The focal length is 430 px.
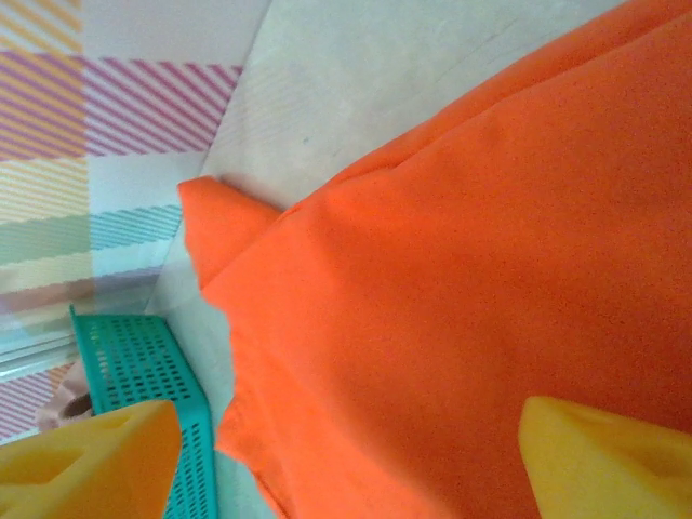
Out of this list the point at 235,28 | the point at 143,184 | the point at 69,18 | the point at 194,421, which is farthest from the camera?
the point at 194,421

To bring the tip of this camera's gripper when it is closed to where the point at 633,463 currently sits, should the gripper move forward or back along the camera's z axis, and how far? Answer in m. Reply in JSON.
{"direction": "back", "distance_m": 0.030}

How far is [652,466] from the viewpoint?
0.223ft

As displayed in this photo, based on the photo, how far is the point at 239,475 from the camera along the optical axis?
42.5 centimetres

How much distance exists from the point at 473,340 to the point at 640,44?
0.075 m

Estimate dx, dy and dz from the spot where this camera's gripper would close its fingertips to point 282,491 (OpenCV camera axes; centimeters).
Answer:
(-4.1, 12.1, 19.4)

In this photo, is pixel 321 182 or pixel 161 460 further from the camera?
pixel 321 182

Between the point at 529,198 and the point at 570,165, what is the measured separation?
1.1 cm

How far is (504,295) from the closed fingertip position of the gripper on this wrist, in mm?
51

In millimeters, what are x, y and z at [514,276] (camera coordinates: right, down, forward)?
(44, 4, 107)

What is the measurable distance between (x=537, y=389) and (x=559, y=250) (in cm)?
3.5

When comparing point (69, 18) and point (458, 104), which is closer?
point (458, 104)

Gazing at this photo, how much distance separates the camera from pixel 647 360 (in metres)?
0.088

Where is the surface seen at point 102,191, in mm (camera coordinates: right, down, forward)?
(-172, -50, 304)

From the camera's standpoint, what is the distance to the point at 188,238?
29.2 cm

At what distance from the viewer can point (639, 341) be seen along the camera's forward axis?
0.089m

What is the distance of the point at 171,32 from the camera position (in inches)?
7.47

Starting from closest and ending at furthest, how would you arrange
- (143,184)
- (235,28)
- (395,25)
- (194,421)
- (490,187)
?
(490,187), (395,25), (235,28), (143,184), (194,421)

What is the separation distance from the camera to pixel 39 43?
17.4 cm

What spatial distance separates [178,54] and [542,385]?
20.8 cm

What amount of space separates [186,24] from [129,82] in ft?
0.152

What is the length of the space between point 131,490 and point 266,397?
208 mm

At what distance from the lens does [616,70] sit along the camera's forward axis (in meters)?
0.080

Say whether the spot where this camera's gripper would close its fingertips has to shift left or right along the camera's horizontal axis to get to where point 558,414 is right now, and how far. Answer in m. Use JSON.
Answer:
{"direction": "right", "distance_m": 0.039}

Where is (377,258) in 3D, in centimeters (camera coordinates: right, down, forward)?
(1.2, -0.1, 13.8)

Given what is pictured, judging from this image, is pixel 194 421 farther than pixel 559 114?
Yes

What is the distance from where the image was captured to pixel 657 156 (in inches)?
3.14
